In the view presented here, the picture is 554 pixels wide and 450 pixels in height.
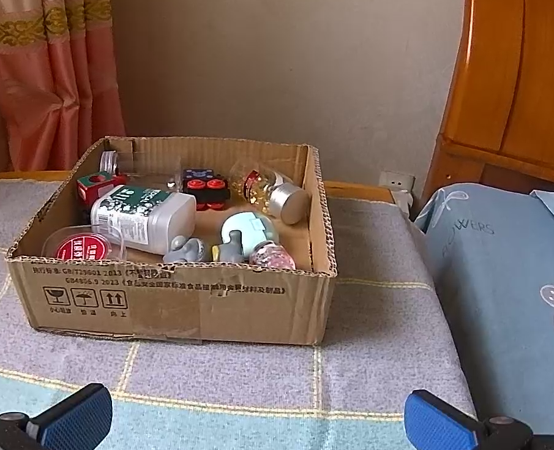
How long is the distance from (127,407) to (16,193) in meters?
0.368

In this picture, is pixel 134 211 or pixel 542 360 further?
pixel 542 360

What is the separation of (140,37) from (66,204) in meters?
0.713

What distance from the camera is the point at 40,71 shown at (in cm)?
70.3

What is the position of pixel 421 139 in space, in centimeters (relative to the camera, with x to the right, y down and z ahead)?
(34.9, -21.4, 105.9)

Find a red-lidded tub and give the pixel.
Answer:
[83, 250]

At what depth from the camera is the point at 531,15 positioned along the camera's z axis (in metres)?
0.728

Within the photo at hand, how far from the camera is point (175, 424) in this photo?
11.55 inches

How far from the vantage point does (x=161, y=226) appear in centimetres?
38.8

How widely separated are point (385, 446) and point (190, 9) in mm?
956

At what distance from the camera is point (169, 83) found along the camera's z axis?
1038mm

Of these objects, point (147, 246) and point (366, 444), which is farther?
point (147, 246)

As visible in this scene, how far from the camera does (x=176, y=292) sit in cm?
32.5

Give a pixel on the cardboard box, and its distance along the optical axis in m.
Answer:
(178, 303), 0.330 m

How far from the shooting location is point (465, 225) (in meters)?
0.750

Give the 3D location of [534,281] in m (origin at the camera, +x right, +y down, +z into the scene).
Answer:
(0.410, 0.078, 0.640)

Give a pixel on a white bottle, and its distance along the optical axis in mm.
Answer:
[144, 219], 389 mm

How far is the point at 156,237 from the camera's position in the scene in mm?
393

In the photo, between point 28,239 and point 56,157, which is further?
point 56,157

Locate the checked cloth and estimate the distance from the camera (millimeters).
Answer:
(215, 416), 302 millimeters

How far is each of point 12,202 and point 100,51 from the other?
0.431 meters
